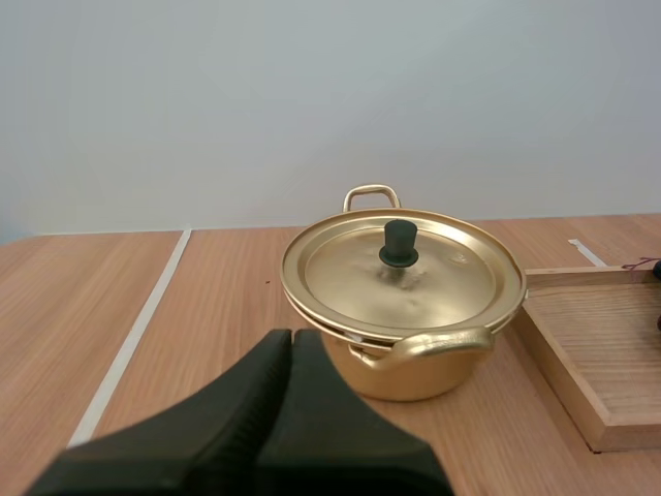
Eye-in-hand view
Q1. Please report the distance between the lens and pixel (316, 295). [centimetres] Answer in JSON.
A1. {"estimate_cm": 26.3}

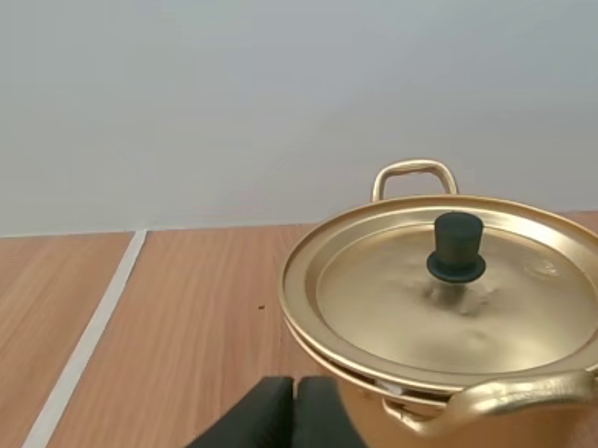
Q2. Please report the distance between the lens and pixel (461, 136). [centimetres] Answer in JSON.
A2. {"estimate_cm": 45.9}

